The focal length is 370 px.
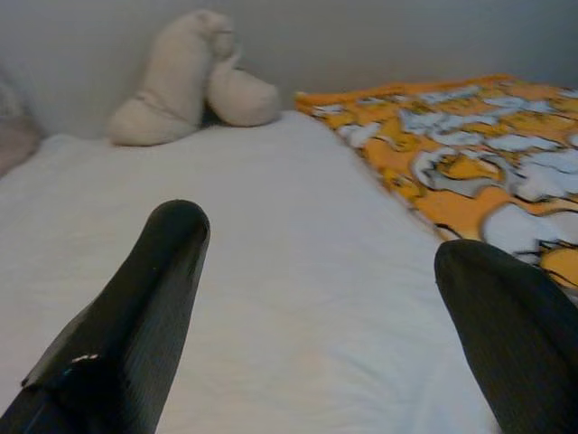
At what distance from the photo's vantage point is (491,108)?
91.1 centimetres

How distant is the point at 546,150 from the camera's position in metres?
0.64

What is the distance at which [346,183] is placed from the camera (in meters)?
0.62

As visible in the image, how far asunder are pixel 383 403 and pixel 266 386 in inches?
3.58

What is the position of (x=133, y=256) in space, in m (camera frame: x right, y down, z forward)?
(-0.033, 0.008, 0.075)

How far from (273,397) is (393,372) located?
98mm

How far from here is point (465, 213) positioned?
0.47 m

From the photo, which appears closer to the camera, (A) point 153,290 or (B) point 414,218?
(A) point 153,290

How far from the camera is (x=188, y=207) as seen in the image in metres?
0.10

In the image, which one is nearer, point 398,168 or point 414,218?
point 414,218

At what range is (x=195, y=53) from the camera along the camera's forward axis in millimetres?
915

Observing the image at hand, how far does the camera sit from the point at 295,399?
0.927 feet

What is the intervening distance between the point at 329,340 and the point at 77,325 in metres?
0.29

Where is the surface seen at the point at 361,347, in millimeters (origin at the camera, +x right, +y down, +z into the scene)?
(61, 114, 321)

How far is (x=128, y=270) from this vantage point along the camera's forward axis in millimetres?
70

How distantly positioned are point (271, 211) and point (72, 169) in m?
0.53

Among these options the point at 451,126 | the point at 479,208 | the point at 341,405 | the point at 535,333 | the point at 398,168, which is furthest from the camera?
the point at 451,126

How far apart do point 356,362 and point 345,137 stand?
0.60 meters

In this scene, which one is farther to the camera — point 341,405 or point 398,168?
point 398,168

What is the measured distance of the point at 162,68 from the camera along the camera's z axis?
916mm

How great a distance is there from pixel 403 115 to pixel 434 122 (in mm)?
84

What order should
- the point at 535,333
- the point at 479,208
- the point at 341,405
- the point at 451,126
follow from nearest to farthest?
the point at 535,333, the point at 341,405, the point at 479,208, the point at 451,126

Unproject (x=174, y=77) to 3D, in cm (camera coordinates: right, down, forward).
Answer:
(-29.2, -35.0, 91.4)
